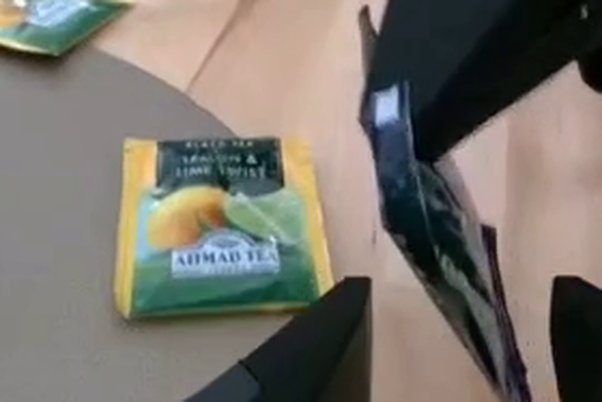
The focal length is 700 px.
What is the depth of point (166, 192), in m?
0.231
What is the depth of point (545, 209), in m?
0.272
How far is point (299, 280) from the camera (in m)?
0.215
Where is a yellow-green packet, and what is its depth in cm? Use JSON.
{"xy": [220, 218], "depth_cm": 22.6}
